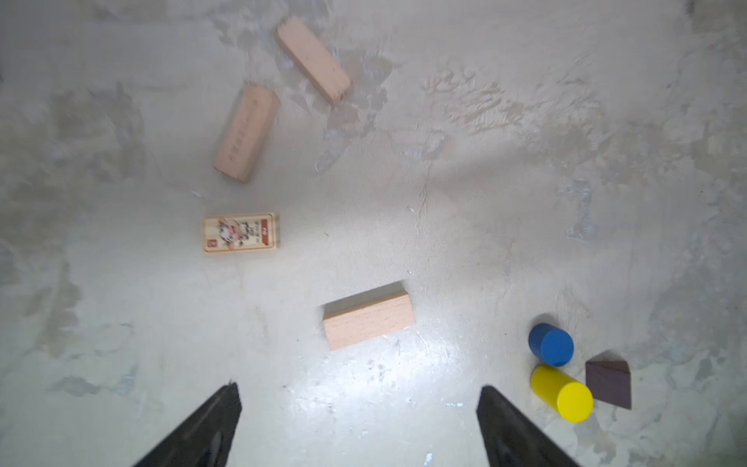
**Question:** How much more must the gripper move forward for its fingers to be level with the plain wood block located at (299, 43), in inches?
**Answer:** 8.0 in.

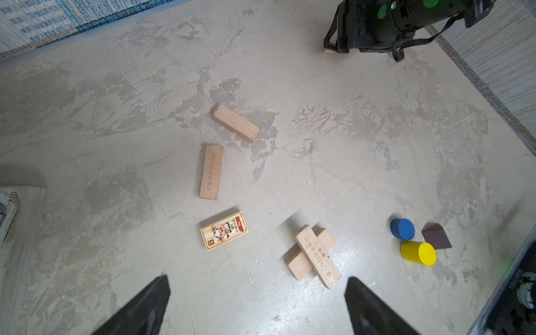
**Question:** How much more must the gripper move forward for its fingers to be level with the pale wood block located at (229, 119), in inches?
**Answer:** 9.2 in.

